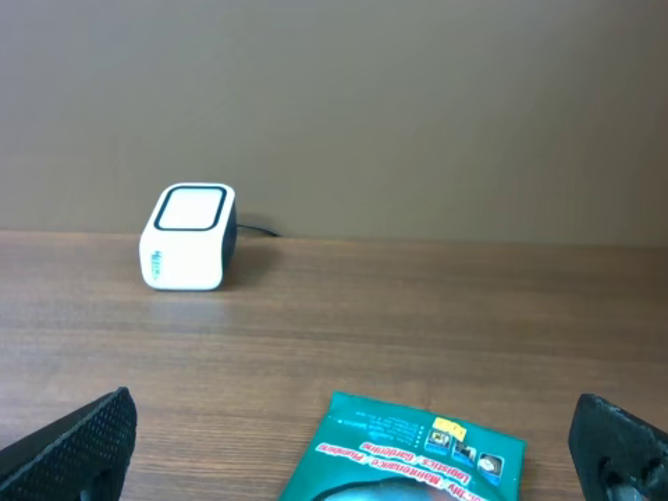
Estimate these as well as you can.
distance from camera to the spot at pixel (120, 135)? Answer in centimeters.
60.6 centimeters
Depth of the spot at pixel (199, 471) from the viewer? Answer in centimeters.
29.9 centimeters
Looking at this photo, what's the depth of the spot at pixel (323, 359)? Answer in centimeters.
40.3 centimeters
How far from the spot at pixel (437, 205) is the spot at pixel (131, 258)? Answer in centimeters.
41.1 centimeters
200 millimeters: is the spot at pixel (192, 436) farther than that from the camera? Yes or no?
Yes
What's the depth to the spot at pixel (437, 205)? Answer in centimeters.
62.3 centimeters
